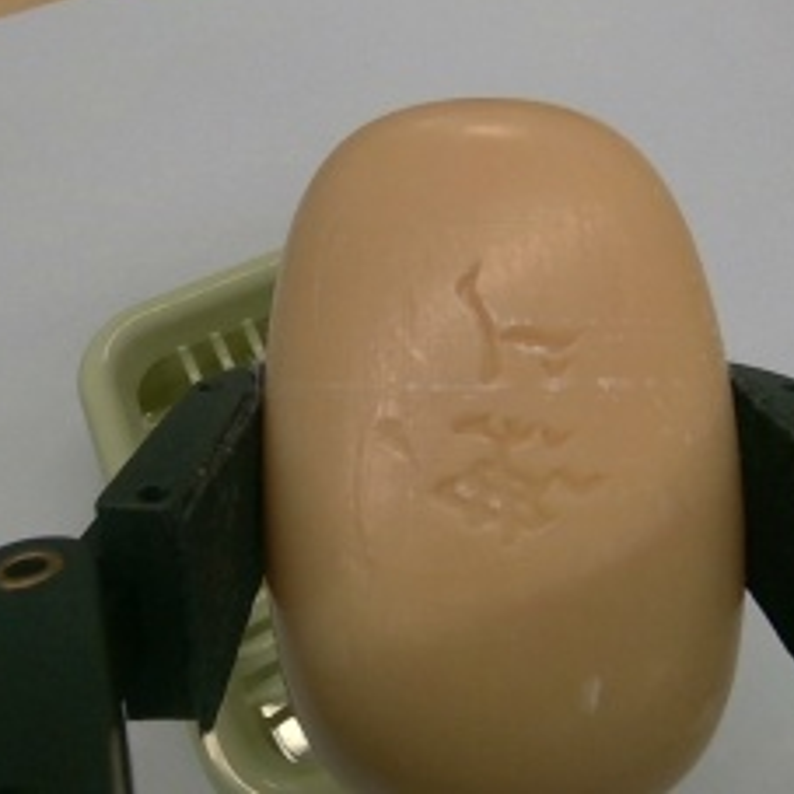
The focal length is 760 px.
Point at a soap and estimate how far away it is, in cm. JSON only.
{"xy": [501, 487], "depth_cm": 7.6}
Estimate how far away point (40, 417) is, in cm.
20.7
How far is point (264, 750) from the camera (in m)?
0.14
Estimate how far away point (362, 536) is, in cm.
7.6
